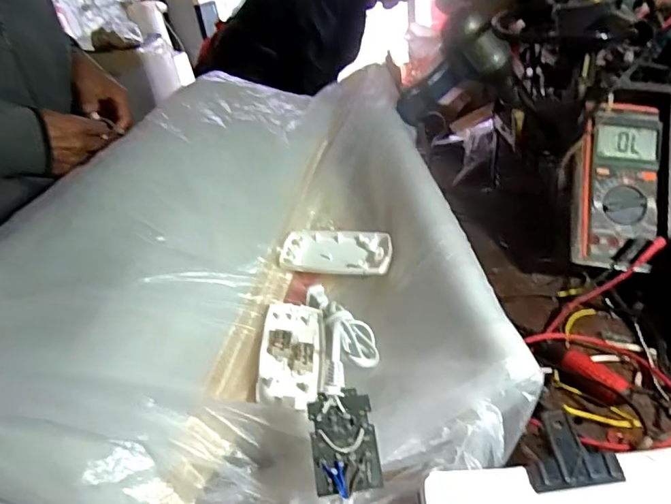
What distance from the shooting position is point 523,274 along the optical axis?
1.859ft

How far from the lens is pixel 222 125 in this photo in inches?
24.02

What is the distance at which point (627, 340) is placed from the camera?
46.9 centimetres

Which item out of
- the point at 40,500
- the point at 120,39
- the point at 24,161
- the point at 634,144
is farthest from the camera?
the point at 120,39

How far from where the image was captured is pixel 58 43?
0.680 m

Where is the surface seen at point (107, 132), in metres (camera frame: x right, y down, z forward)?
(-0.300, -0.157, 0.670)

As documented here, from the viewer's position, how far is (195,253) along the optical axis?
0.474 m

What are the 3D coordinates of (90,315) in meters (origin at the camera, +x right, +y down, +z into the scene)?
(-0.188, 0.048, 0.392)

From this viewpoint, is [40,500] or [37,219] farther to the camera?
[37,219]

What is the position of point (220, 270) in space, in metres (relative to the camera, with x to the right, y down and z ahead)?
(-0.106, 0.017, 0.468)

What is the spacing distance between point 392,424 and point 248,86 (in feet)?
1.768

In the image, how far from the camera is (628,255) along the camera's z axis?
0.513 m

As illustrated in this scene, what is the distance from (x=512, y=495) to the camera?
0.327 metres

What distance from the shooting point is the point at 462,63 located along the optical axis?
0.615 metres

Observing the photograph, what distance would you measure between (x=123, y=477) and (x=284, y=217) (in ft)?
0.966

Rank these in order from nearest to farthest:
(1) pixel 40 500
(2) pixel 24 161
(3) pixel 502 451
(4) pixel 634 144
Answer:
(1) pixel 40 500 < (3) pixel 502 451 < (4) pixel 634 144 < (2) pixel 24 161

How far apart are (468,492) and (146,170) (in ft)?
1.398

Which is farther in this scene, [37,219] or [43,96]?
[43,96]

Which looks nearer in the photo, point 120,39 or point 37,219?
point 37,219

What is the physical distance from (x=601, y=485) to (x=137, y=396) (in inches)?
12.06

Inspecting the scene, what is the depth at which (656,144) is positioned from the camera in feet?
1.767

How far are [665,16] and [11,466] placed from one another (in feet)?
3.019

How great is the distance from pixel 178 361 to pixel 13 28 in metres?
0.500
